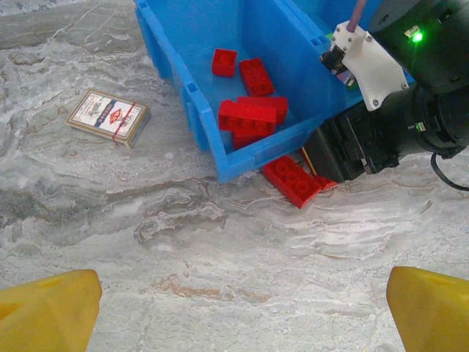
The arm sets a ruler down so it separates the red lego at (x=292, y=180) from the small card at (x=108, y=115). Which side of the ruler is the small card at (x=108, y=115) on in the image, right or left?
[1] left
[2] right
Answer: [1] left
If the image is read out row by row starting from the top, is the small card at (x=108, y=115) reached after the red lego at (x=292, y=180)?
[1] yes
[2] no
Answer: [2] no
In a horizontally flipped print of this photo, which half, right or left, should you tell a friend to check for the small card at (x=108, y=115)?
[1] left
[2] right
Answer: [2] right
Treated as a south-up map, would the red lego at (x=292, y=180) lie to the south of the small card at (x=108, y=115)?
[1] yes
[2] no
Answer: [2] no
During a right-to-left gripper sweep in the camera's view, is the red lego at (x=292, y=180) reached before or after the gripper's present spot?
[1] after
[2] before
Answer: [2] before
